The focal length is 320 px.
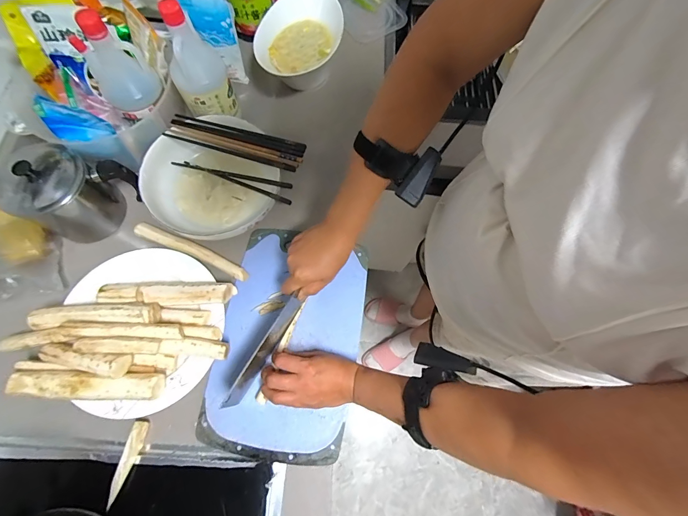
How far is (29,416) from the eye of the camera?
463mm

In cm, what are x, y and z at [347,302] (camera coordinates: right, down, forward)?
(0.6, 7.5, 53.0)

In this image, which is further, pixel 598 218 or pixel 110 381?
pixel 110 381

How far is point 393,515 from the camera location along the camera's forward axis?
1.08 m

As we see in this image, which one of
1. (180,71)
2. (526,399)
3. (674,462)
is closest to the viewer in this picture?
(674,462)

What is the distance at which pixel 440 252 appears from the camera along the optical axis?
41.3 cm

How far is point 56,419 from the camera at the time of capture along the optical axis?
0.47 metres

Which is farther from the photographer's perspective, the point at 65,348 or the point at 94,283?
the point at 94,283

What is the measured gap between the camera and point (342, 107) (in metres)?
0.68

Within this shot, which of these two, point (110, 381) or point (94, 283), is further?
point (94, 283)

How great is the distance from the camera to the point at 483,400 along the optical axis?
32.1cm

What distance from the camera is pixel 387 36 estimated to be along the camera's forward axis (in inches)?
28.58

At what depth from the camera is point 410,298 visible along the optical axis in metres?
1.32

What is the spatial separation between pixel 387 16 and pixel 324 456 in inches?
35.59

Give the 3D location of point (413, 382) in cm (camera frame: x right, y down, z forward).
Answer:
(8.3, 14.9, 38.1)

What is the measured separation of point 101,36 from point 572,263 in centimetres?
59.8

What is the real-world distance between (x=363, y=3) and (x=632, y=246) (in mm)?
839

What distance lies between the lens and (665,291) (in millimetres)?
170

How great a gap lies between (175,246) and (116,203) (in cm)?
13.4

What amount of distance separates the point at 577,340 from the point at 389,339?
1.03m

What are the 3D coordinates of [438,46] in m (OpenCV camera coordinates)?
(0.089, -0.199, 0.300)

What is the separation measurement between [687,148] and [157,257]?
0.61 m

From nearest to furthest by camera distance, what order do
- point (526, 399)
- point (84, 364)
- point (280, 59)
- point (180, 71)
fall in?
1. point (526, 399)
2. point (84, 364)
3. point (180, 71)
4. point (280, 59)
